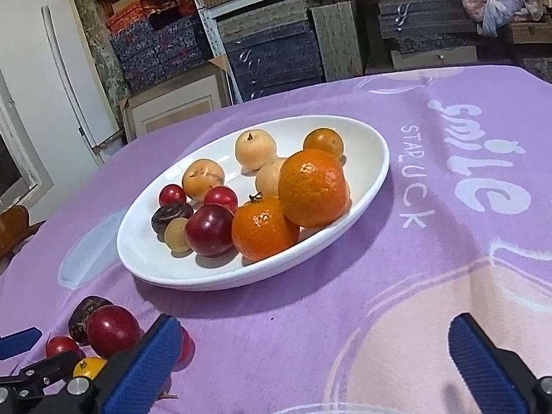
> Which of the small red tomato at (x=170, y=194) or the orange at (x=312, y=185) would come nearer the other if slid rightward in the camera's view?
the small red tomato
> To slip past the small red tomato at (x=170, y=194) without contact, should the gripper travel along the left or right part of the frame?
right
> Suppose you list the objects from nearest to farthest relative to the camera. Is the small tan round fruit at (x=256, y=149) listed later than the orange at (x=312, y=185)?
yes
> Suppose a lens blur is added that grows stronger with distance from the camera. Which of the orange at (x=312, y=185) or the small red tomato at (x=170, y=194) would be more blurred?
the small red tomato
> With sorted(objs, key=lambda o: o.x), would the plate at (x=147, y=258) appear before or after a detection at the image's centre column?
before
